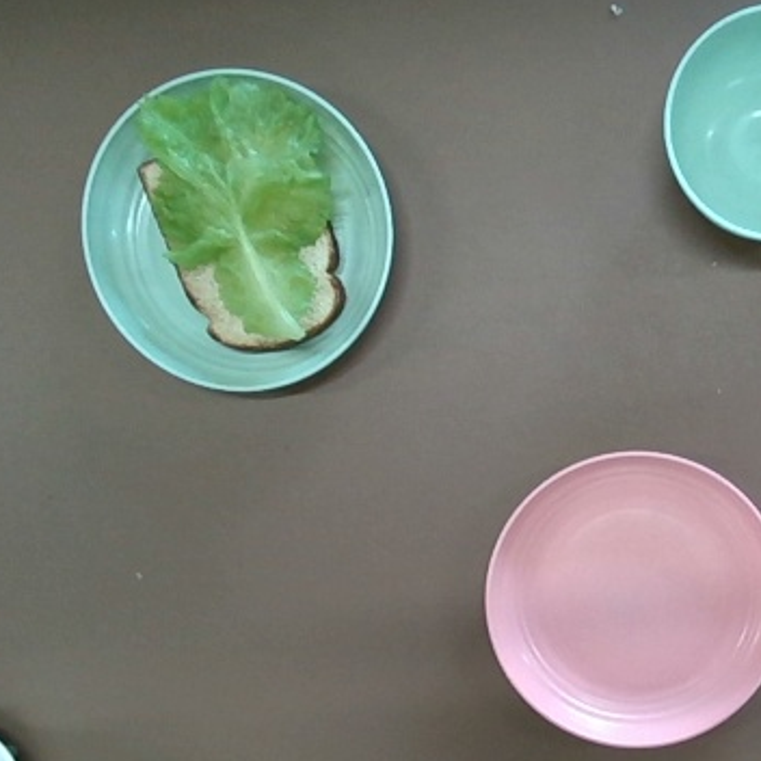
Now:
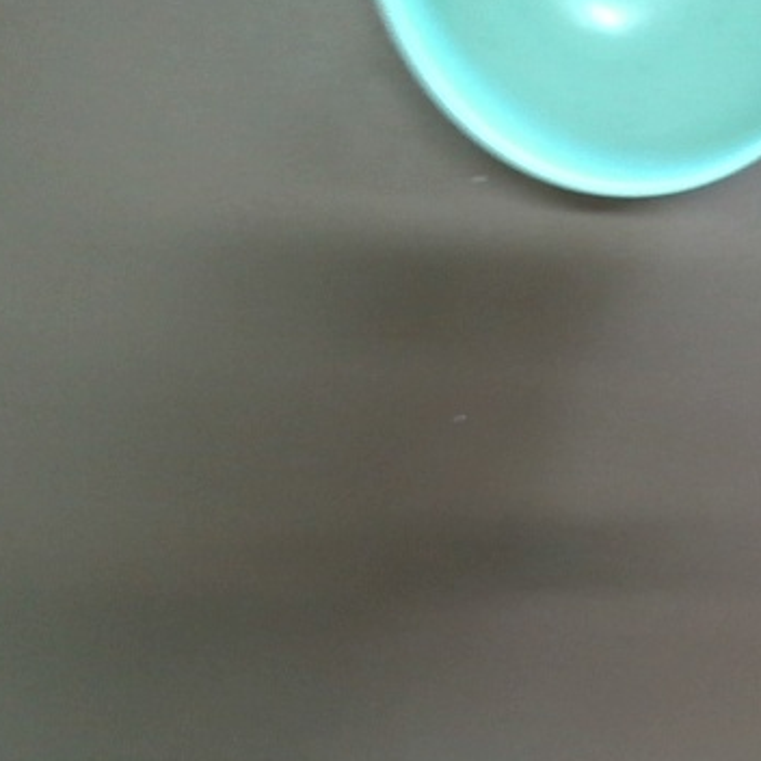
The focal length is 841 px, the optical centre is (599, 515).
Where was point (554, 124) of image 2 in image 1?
[753, 223]
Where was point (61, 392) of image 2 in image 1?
[516, 407]
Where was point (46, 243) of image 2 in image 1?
[510, 332]
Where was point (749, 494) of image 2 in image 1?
out of view
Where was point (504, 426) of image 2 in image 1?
[747, 388]
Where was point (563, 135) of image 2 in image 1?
[759, 226]
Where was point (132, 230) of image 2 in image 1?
[550, 318]
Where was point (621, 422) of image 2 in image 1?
out of view
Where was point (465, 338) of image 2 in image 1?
[720, 343]
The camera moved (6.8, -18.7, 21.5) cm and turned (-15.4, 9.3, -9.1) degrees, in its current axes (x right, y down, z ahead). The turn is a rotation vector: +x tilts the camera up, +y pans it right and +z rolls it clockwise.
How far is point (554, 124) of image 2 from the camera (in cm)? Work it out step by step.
In image 1: (753, 223)
Lens distortion: small
Without the rotation = (753, 223) rotated by (15.4, -9.3, 9.1) degrees = (695, -30)
Shift in y = -30 - 124 = -154 px
Pixels from centre = -30 - 515 = -545 px
Depth = (focal length * move down - pixels from centre * move ahead) / shift = (841 * (-18.7) - (-545) * 21.5) / (-154) = (-15726.7 - (-11717.5)) / (-154) = -4009.2 / (-154) = 26.0 cm
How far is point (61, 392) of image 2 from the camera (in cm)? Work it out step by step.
In image 1: (516, 407)
Lens distortion: small
Without the rotation = (516, 407) rotated by (15.4, -9.3, 9.1) degrees = (402, 131)
Shift in x = 402 - 61 = 341 px
Pixels from centre = 402 - 599 = -197 px
Depth = (focal length * move right - pixels from centre * move ahead) / shift = (841 * 6.8 - (-197) * 21.5) / 341 = (5718.8 - (-4235.5)) / 341 = 9954.3 / 341 = 29.2 cm
